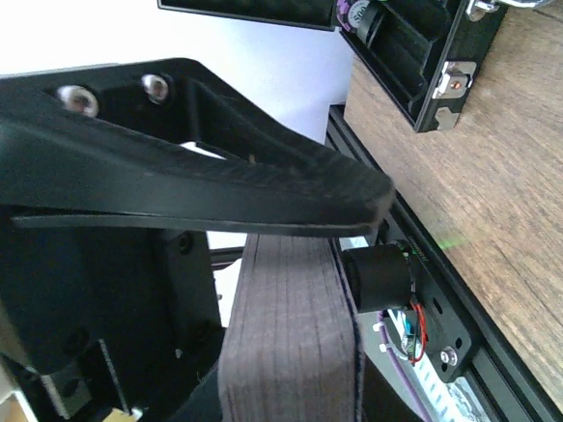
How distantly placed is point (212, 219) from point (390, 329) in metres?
0.409

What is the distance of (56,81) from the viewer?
3.26 inches

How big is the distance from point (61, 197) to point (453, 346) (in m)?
0.313

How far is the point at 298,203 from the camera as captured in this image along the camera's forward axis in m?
0.064

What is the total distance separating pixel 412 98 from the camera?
0.305 metres

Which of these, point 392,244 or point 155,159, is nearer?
point 155,159

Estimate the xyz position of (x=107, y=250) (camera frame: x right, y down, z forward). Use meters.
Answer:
(-0.047, 0.011, 0.102)

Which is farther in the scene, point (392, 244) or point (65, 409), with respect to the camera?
point (392, 244)

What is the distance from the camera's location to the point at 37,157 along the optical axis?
0.208ft

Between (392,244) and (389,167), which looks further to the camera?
(389,167)

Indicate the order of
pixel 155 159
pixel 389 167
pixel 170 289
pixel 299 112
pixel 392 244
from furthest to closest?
pixel 299 112, pixel 389 167, pixel 392 244, pixel 170 289, pixel 155 159

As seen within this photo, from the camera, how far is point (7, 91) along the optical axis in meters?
0.073

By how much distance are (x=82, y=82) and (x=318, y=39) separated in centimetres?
47.6

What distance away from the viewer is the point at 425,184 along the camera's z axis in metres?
0.341

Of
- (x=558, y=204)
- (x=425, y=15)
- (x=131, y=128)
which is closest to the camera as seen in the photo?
(x=131, y=128)

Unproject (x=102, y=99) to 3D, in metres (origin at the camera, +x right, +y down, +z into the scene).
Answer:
(-0.042, -0.026, 0.088)

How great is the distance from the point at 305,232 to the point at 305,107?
53.0cm

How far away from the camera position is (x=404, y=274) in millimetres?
344

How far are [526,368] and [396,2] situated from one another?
30.7 centimetres

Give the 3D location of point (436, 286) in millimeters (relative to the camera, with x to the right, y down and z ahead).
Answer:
(131, 64, 314)

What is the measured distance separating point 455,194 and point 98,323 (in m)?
0.277

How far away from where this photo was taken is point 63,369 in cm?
10.4

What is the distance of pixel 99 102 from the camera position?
0.288 ft
